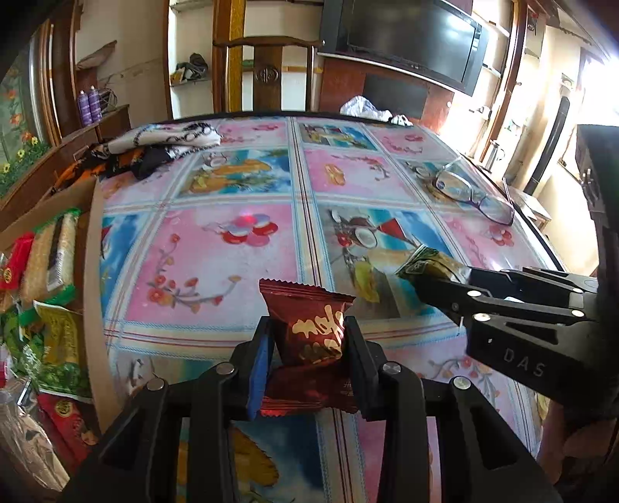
Which of the tabletop at (201,248) or the spot at pixel (341,87) is the shorter distance from the camera? Reply in plain English.
The closer one is the tabletop at (201,248).
How long would a straight line from the tabletop at (201,248) to the spot at pixel (131,202) be in millimeters? Reply in plain English.
About 136 millimetres apart.
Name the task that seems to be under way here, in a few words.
sorting small snack packets
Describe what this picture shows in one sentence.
Black gripper jaws hold a shiny red packet above a table with a colorful patterned covering, with a cardboard box of small wrapped packets on the left, a second black gripper on the right, and a television in the background.
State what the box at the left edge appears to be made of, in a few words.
brown cardboard
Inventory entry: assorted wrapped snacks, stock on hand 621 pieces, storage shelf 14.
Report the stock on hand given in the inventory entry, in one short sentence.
The stock on hand is 621 pieces.
the spot at pixel (131,202) or the dark red snack packet at (310,328) nearer to camera
Reply in plain English.
The closer one is the dark red snack packet at (310,328).
